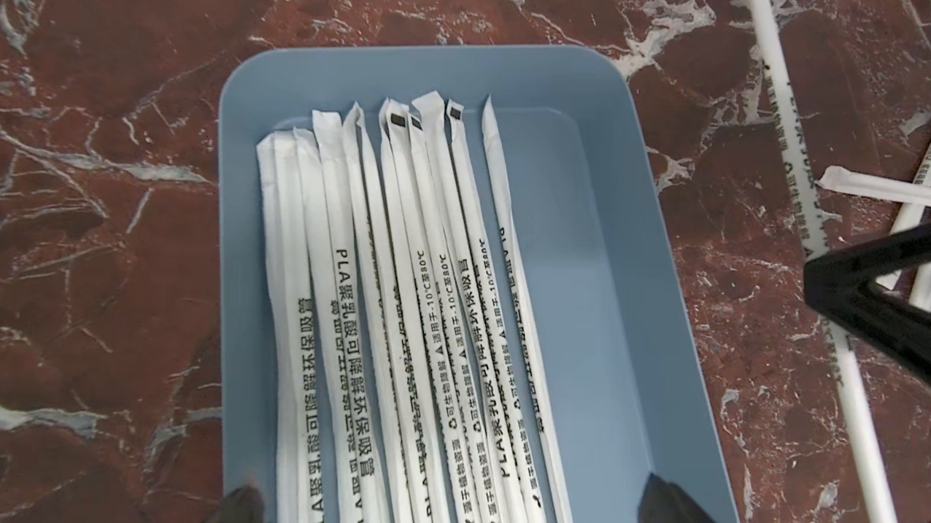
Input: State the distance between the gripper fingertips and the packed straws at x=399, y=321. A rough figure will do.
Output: 125 mm.
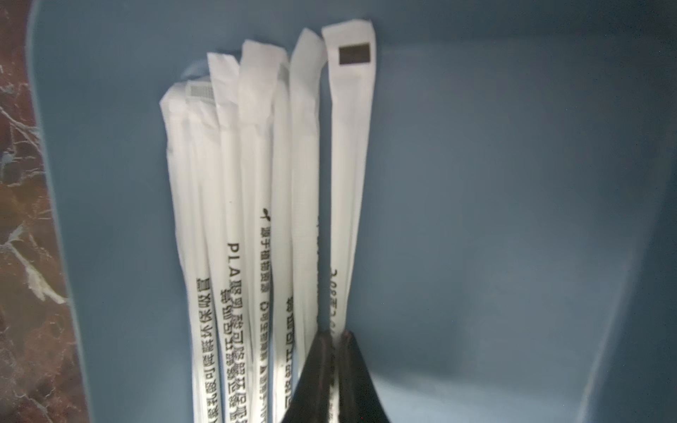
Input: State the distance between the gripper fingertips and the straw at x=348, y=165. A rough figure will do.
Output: 66 mm.
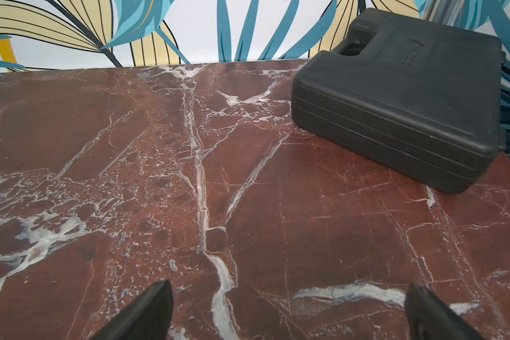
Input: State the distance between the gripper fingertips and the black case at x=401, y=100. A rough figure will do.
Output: 194 mm.
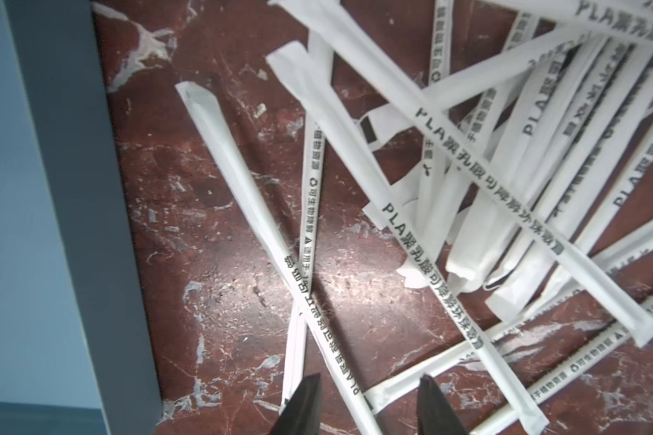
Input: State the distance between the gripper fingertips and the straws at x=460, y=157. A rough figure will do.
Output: 94 mm.
